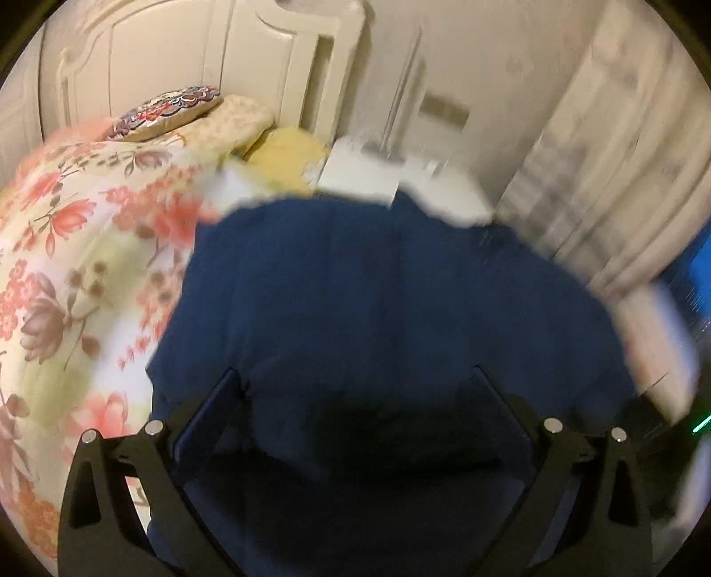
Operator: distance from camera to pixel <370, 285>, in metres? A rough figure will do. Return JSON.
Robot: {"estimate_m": 0.16}
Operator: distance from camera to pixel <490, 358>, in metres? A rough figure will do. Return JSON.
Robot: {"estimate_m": 0.16}
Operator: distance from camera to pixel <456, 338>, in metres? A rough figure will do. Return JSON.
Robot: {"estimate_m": 0.16}
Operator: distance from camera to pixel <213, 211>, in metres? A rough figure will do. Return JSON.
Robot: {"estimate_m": 0.25}
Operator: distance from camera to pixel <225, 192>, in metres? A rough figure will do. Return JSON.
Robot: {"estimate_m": 0.27}
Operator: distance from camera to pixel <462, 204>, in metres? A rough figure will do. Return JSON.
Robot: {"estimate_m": 0.73}
